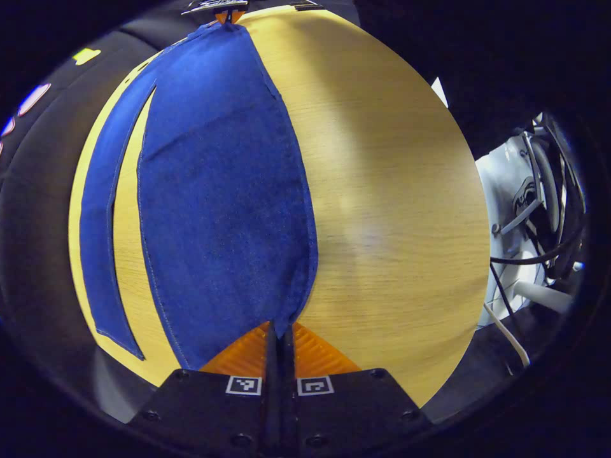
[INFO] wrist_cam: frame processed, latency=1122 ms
Please report the distance between the lens and the point at (153, 247). [cm]

16.5

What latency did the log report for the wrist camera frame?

1122 ms

Check whether the point at (208, 165) lies at a greater depth than the table at (395, 210). (yes/no)

Yes.

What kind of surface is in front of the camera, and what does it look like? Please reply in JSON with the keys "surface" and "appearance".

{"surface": "tabletop", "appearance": "light yellowish wood grain"}

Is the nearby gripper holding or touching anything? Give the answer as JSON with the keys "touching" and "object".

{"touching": true, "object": "edge of the blue fabric"}

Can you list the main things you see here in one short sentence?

I see blue stitched fabric, a wood-grain tabletop, black and orange gripper fingers with printed markers, and some white equipment with cables at the right.

